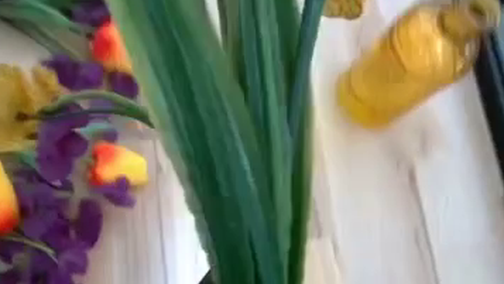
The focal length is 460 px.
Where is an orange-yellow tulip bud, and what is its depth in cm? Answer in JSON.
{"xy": [119, 164], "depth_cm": 31.1}
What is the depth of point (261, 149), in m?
0.07
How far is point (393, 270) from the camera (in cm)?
37.2
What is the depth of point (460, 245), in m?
0.39
